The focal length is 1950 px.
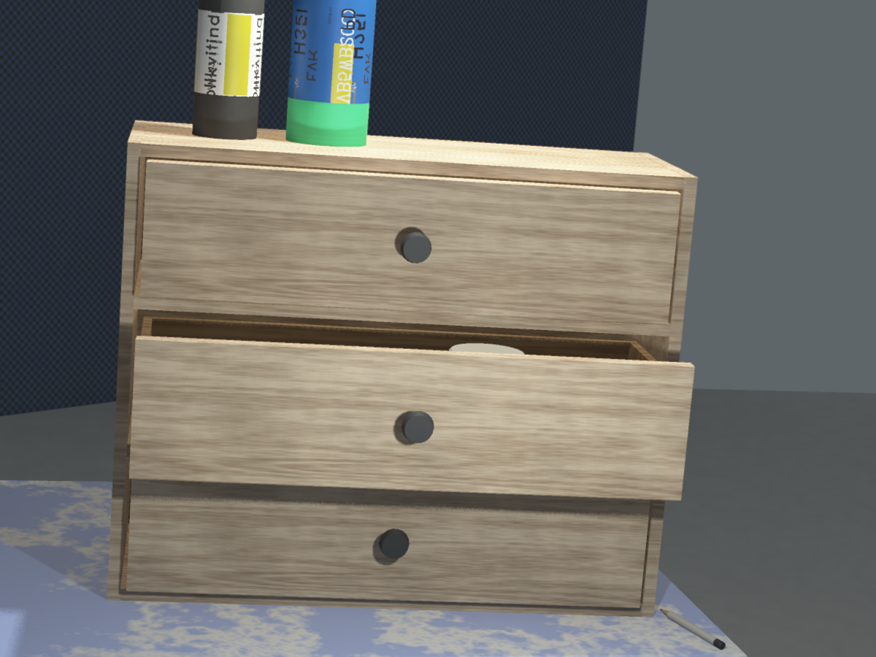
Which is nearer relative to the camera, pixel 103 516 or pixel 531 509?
pixel 531 509

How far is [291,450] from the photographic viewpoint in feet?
5.41

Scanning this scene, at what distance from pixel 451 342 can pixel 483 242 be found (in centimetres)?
15.0

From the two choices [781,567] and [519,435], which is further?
[781,567]

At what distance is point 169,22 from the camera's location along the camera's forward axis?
19.103 feet

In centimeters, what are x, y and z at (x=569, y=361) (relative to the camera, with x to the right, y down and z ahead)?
(11.3, 2.8, 166.3)

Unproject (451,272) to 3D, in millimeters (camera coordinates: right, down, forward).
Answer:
(12, -50, 1743)

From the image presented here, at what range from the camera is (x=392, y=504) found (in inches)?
70.06

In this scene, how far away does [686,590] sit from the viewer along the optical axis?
4.56 metres

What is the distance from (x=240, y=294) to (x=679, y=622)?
514 mm

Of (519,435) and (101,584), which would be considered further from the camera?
(101,584)

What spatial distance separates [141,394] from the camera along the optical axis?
1.62 meters

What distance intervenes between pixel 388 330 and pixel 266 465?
0.819 ft

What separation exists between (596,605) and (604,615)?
0.071ft

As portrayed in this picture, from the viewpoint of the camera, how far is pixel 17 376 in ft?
18.64

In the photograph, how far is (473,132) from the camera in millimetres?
6821

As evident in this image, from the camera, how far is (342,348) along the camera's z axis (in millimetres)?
1638

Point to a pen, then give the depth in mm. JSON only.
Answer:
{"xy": [694, 629], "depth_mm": 1802}
